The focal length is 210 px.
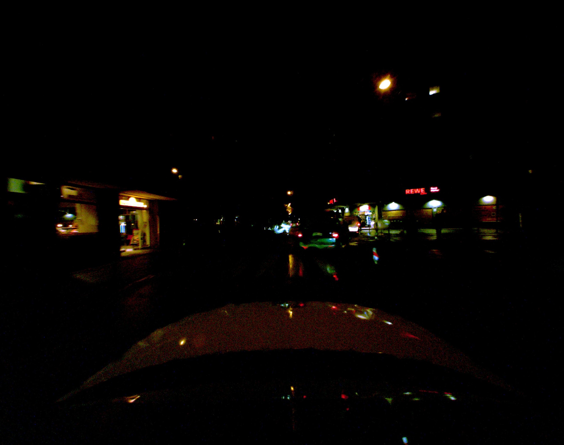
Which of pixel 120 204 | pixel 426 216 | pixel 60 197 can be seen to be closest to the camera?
pixel 60 197

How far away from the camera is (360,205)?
1141 inches

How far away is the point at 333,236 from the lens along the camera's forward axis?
9.13 m

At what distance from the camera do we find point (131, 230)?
1164 centimetres

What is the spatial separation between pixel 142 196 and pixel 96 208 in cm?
274

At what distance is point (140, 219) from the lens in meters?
11.9

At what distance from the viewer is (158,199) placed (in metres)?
12.6

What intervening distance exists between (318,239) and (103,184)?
8.72 meters

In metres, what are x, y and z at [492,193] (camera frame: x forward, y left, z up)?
(20.92, -20.49, 2.67)

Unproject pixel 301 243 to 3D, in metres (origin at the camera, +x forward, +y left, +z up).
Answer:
(9.57, -0.72, -0.97)

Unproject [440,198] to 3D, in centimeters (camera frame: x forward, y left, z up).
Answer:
(2302, -1682, 245)

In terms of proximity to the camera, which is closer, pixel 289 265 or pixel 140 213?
pixel 289 265

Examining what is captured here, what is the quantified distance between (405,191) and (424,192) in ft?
6.33

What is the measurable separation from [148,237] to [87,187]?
16.0 feet

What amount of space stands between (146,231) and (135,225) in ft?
2.82

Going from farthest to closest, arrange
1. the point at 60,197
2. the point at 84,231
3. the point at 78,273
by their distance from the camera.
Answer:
1. the point at 84,231
2. the point at 60,197
3. the point at 78,273

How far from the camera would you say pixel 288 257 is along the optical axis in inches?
344

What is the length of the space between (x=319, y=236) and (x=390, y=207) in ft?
68.3

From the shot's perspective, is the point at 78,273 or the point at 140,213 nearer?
the point at 78,273

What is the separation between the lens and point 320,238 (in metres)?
9.29

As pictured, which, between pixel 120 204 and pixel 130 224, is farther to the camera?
pixel 130 224

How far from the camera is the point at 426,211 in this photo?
2478 cm

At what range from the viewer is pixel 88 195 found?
831cm
